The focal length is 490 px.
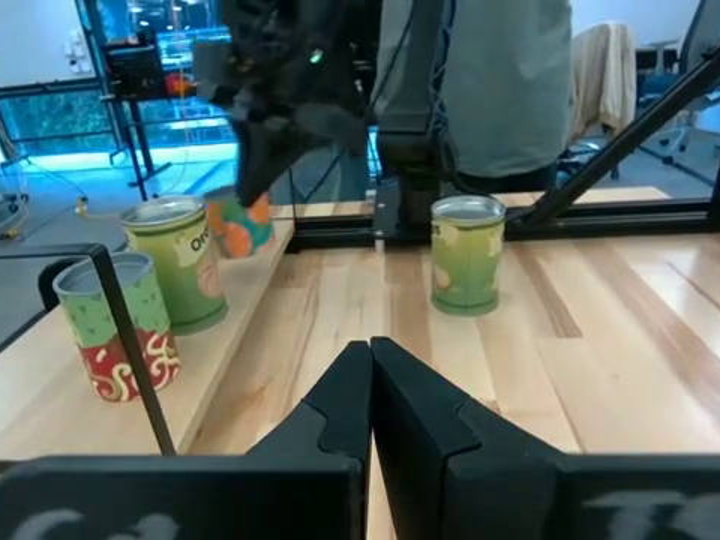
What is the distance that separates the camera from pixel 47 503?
3.4cm

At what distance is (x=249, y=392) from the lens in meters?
0.392

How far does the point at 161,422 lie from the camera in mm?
256

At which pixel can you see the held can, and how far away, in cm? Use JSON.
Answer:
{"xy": [239, 225], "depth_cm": 46.5}

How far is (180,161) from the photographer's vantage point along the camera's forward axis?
3.669 m

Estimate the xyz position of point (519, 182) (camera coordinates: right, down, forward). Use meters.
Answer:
(0.259, -0.144, 0.818)

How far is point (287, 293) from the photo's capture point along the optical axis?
1.775 ft

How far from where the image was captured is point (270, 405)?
0.376m

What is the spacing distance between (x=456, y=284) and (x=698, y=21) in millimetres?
4118

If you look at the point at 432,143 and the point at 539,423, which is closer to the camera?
the point at 539,423

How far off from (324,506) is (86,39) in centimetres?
428.3

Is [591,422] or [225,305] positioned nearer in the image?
[591,422]

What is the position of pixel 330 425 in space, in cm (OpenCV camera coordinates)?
(-0.4, 2.1, 6.6)

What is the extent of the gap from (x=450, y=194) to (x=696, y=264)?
28.3cm

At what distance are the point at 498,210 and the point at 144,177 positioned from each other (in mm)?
3633

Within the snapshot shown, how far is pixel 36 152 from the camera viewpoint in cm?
370.1

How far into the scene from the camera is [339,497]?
0.036 metres

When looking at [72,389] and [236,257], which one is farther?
[236,257]
